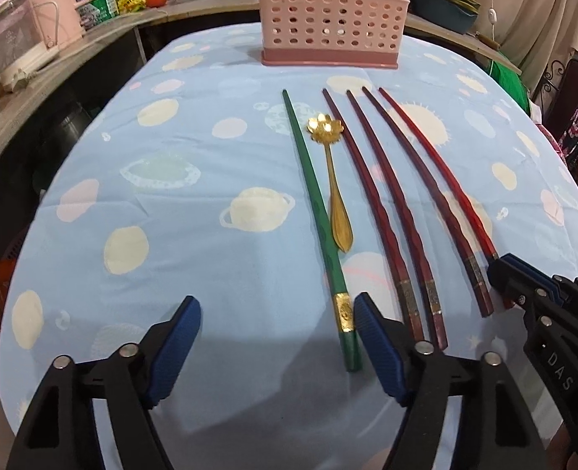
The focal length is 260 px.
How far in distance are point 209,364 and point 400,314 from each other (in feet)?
0.331

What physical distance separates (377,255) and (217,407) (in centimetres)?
11.7

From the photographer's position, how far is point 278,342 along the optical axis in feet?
0.387

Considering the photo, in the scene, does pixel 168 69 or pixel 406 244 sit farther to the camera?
pixel 168 69

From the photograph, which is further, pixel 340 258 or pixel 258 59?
pixel 258 59

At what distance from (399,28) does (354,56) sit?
0.078 metres

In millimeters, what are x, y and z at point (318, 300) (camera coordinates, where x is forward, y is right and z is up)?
(129, 15, -34)

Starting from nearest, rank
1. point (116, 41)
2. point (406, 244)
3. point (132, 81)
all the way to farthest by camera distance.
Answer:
point (406, 244) < point (132, 81) < point (116, 41)

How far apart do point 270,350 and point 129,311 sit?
0.082m

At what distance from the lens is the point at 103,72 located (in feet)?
1.366

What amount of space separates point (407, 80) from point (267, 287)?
300 millimetres

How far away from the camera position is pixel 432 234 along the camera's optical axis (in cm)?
14.9

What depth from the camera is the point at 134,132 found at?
0.656 ft

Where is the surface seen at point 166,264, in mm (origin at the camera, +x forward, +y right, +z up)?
(136, -70, -18)

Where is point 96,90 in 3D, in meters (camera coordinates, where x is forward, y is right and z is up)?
(0.425, -0.467, 0.353)

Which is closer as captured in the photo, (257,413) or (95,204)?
(257,413)

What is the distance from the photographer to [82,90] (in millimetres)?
379

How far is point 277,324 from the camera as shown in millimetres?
123

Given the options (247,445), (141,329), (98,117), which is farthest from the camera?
(98,117)

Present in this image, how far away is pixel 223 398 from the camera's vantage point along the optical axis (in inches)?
4.04

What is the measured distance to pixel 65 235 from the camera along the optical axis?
0.143 metres

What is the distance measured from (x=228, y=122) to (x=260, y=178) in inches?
2.93

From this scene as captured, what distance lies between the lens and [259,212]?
0.509ft
